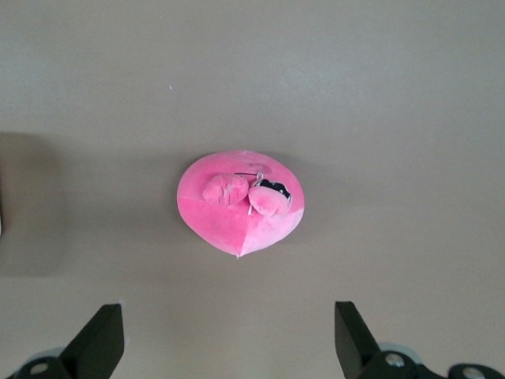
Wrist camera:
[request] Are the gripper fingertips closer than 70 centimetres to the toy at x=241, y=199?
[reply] yes
